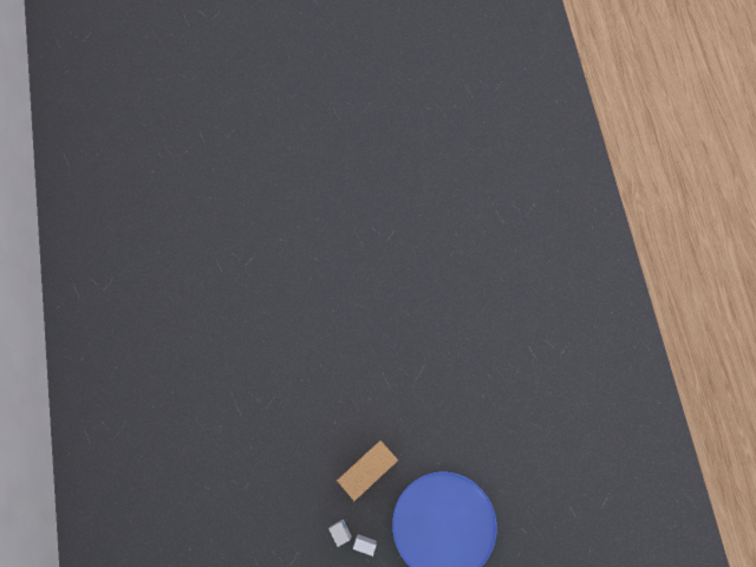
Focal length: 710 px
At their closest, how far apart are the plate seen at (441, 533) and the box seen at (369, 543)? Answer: about 23 millimeters
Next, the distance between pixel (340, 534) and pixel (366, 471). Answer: about 82 millimeters
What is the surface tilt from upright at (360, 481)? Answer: about 90 degrees
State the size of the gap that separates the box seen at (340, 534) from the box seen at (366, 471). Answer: about 30 millimeters
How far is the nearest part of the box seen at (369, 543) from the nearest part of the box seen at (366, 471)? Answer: about 43 millimeters
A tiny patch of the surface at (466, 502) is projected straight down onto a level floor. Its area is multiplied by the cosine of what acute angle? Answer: about 0 degrees
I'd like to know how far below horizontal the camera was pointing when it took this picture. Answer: about 75 degrees
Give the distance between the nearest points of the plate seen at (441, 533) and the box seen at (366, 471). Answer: about 34 millimeters
